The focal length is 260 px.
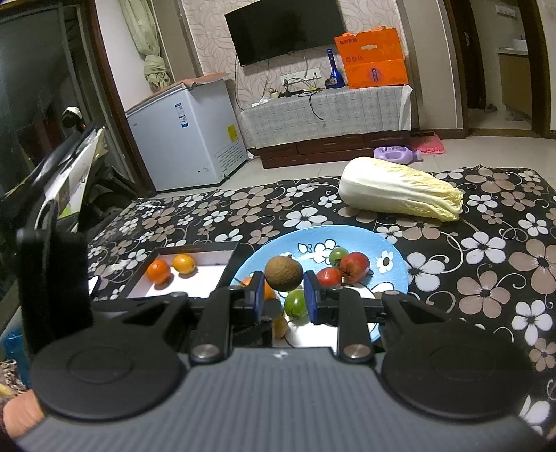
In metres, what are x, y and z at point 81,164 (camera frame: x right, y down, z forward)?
(-0.996, -0.247, 0.982)

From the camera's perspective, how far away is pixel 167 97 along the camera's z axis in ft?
5.531

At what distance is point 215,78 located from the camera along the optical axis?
6.103ft

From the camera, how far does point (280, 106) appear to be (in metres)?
1.696

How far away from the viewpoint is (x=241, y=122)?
2287 millimetres

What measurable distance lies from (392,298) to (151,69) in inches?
109.52

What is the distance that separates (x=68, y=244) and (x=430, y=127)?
7.299 feet

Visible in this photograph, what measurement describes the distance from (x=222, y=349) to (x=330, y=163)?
1.837 m

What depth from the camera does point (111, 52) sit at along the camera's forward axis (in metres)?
1.639

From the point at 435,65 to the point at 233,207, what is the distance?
6.251 ft

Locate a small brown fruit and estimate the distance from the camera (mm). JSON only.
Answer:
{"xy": [284, 273], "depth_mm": 142}

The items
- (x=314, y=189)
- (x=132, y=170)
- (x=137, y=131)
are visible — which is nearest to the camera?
(x=314, y=189)

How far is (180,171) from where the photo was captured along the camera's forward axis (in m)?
2.057

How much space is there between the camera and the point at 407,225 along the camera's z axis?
35.7cm

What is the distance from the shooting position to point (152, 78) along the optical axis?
82.12 inches

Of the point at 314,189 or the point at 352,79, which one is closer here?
the point at 314,189

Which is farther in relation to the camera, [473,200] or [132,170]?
[132,170]

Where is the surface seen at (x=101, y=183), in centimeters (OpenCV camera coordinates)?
(-104.6, -17.6, 123.2)
